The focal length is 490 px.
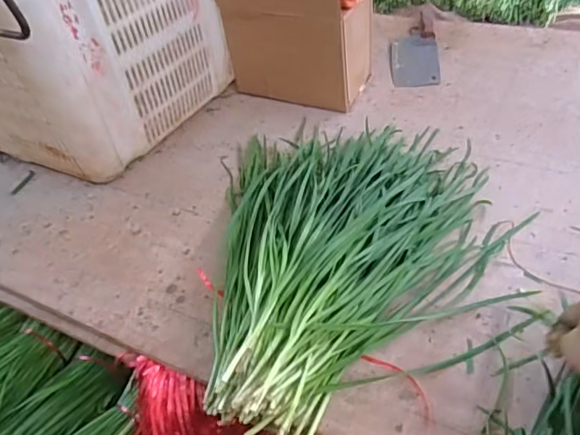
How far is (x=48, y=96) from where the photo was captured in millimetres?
654

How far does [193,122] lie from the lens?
2.898 ft

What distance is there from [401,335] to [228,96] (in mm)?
591

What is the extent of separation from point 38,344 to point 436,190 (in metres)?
0.560

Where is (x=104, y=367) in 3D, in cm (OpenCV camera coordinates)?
(-23.9, 19.5, 64.7)

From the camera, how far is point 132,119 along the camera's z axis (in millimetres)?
758

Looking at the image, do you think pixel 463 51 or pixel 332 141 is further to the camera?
pixel 463 51

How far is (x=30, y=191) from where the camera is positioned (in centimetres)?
79.4

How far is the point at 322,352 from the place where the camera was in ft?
1.537

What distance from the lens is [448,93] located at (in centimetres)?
82.9

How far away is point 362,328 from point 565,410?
0.199 m

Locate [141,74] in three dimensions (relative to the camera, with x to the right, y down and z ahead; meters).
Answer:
(-0.215, -0.208, 0.743)

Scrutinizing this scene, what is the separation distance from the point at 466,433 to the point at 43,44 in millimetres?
615

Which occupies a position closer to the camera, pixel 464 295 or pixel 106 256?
pixel 464 295

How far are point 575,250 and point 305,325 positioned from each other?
0.345m

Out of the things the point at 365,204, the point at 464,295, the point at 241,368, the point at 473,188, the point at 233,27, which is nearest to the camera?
the point at 241,368

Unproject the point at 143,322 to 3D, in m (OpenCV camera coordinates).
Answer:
(-0.168, 0.121, 0.574)

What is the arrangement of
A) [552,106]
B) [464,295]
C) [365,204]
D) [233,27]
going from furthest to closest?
[233,27]
[552,106]
[365,204]
[464,295]

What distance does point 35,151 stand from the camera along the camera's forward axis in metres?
0.786

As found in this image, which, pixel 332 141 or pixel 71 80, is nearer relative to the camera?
pixel 71 80

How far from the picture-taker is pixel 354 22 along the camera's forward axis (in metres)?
0.761

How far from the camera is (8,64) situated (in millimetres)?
632

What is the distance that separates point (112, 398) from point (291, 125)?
1.593 feet
